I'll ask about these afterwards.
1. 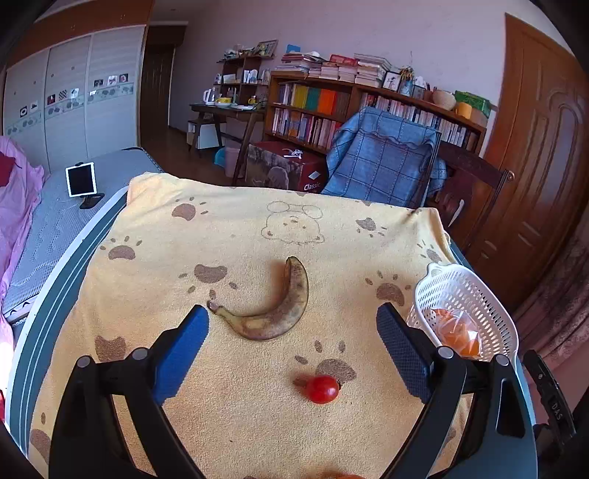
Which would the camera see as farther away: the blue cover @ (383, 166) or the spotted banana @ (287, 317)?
blue cover
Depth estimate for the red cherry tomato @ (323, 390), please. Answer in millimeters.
167
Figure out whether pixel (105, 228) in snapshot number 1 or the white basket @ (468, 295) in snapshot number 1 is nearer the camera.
white basket @ (468, 295) in snapshot number 1
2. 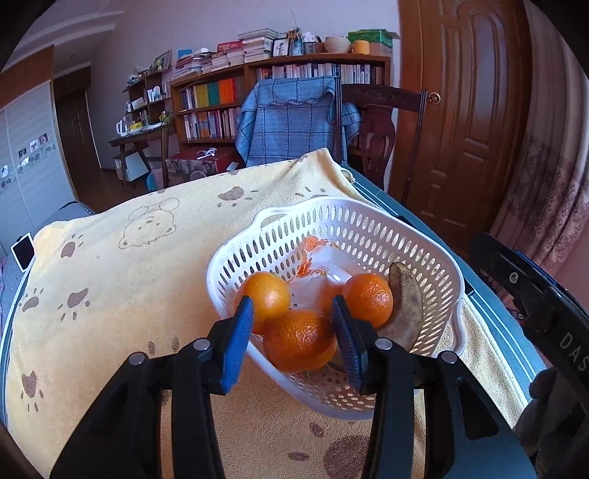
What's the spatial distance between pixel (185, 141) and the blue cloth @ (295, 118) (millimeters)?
1152
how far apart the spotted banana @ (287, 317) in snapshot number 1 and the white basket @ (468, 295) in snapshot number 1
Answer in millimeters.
268
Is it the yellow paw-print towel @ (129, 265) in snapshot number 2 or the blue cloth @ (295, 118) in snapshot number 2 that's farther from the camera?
blue cloth
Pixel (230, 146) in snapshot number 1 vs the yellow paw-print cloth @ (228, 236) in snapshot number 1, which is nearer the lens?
yellow paw-print cloth @ (228, 236) in snapshot number 1
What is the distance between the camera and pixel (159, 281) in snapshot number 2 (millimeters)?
224
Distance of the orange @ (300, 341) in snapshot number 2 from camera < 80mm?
no
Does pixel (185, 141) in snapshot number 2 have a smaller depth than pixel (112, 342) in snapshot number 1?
no
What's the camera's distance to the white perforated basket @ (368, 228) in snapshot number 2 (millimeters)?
216
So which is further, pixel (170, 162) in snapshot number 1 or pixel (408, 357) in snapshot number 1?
pixel (170, 162) in snapshot number 1
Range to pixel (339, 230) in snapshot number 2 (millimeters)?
234
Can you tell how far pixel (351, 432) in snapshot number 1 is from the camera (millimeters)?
152
